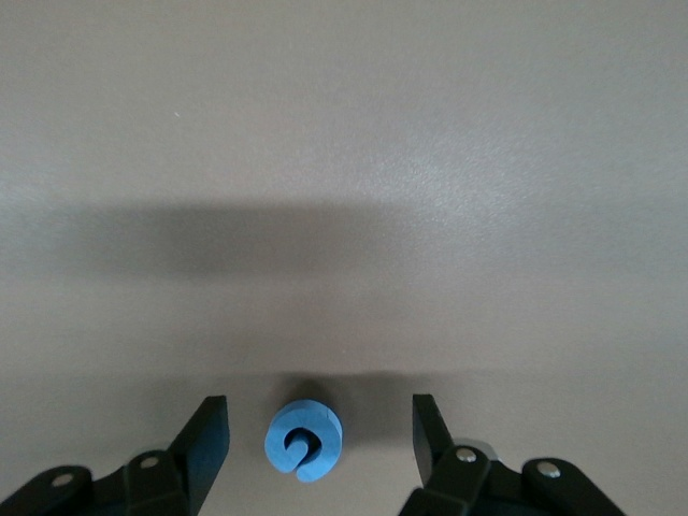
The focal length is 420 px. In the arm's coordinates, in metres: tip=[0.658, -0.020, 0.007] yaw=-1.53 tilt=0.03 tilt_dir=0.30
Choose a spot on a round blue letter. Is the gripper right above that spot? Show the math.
Round blue letter: at (304, 440)
Spot straight below the gripper: (320, 401)
Offset right in the picture: about -0.007 m
Offset up in the picture: about -0.017 m
Picture right, in the arm's axes = (cos(yaw), sin(yaw)) = (cos(-1.53), sin(-1.53)) = (0.041, -0.999)
Picture up, in the arm's axes = (-sin(yaw), cos(yaw)) = (0.999, 0.041)
Move = offset right * picture right + offset up * picture up = -0.007 * (0.041, -0.999) + (-0.017) * (0.999, 0.041) = (-0.017, 0.006) m
Target = tip + move = (0.658, -0.020) + (-0.017, 0.006) = (0.641, -0.014) m
Length of the move = sqrt((-0.017)^2 + 0.006^2) = 0.018 m
Lined up (within 0.02 m)? 0.018 < 0.02, so yes
